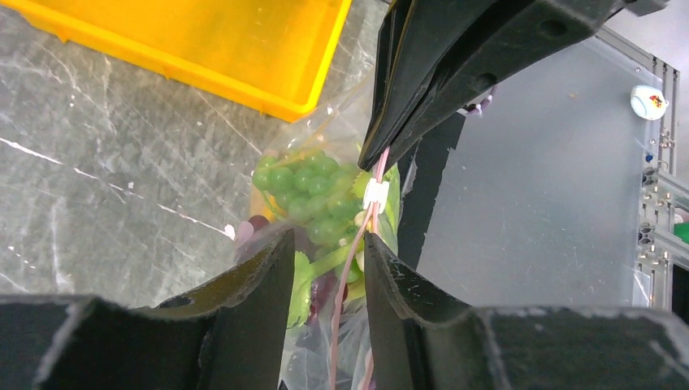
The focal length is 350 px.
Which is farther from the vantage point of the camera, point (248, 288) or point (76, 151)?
point (76, 151)

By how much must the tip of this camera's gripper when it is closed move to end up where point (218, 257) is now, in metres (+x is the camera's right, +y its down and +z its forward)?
(-0.144, 0.054, 0.271)

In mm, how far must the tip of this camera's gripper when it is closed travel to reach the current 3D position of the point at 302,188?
121

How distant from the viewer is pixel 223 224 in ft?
1.41

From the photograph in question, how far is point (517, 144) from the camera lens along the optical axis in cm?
58.8

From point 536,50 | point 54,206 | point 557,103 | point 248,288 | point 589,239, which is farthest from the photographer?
point 557,103

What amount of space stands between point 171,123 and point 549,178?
59.0 cm

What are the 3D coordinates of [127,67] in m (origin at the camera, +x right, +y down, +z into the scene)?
(-0.278, -0.167, 0.445)

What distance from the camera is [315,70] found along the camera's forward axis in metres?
0.48

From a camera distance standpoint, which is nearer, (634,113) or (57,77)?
(57,77)

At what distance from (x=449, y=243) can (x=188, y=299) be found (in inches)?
18.45

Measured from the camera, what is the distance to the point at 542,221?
564 millimetres

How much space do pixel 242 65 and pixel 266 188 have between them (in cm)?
29.3

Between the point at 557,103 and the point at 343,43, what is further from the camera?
the point at 557,103

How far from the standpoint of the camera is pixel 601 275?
0.57m

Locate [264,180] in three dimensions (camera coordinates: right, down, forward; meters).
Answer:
(-0.061, -0.013, 0.272)

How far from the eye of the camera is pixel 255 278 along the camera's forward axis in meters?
0.09

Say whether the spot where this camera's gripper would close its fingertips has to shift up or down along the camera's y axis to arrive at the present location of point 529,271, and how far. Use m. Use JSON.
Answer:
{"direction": "down", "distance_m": 0.097}

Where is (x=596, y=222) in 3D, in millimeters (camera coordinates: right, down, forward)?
(436, 43, 597)

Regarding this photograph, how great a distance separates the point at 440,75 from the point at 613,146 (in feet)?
2.30

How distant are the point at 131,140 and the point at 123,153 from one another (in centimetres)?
2.0

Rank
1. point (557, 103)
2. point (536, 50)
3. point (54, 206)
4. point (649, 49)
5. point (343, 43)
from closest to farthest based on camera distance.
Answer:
point (536, 50)
point (54, 206)
point (343, 43)
point (557, 103)
point (649, 49)

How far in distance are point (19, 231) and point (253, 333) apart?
436 millimetres

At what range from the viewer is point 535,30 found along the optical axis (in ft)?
0.36

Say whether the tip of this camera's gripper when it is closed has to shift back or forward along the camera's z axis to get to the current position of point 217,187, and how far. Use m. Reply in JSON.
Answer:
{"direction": "forward", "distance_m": 0.290}

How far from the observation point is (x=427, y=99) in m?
0.15

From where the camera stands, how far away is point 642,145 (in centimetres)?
68.0
